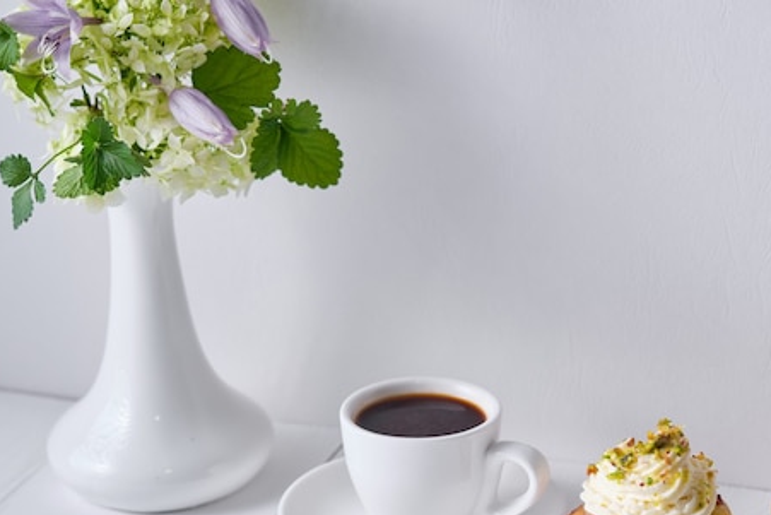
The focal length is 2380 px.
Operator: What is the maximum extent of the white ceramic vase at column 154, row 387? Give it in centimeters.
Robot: I'd put the white ceramic vase at column 154, row 387 at 15.8 centimeters.
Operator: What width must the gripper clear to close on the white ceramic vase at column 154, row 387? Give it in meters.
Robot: Roughly 0.092 meters.
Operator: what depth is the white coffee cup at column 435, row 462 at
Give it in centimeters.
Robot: Roughly 105.8 centimeters.
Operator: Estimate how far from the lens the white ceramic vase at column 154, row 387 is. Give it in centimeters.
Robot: 114.4 centimeters from the camera.
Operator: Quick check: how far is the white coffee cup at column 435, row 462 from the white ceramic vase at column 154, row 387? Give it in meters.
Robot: I'd say 0.164 meters.
